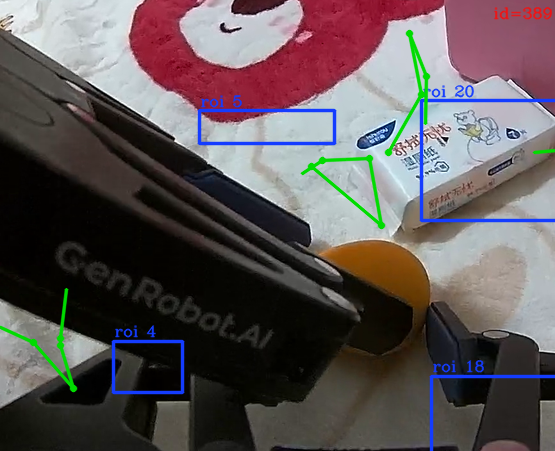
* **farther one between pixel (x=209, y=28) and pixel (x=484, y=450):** pixel (x=209, y=28)
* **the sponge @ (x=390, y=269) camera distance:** 14 cm
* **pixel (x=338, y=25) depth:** 27 cm
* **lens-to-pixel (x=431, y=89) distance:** 23 cm
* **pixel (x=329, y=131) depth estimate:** 22 cm
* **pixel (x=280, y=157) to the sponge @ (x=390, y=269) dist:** 10 cm
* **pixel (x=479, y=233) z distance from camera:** 17 cm
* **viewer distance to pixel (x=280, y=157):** 22 cm
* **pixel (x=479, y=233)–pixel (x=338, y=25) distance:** 17 cm
